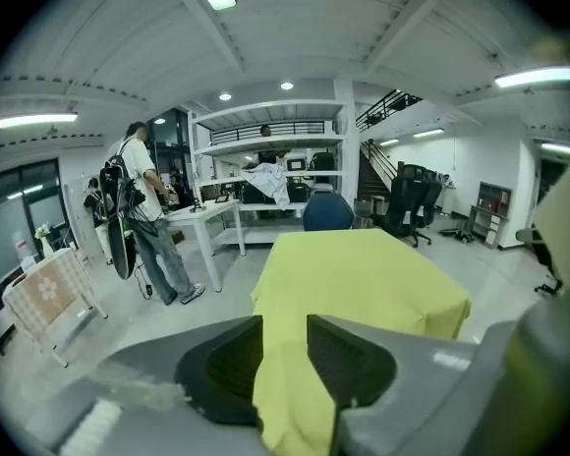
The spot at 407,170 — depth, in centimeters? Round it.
Somewhere near 124 cm.

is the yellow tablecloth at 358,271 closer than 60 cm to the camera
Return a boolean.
True

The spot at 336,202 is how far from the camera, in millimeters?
It's about 1186 mm away.

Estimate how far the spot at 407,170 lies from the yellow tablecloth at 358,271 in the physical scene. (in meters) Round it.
Just about 1.47 m.

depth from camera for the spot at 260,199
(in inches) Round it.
It's about 77 in away.

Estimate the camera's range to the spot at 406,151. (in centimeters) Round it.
About 419 cm from the camera.

